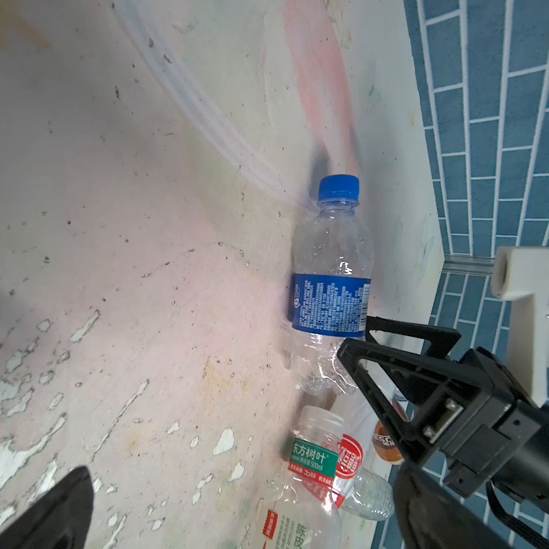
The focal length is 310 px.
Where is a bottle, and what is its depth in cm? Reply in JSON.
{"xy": [334, 254], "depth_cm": 23.2}
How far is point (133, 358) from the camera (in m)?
0.159
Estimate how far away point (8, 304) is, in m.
0.116
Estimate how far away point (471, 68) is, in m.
0.400
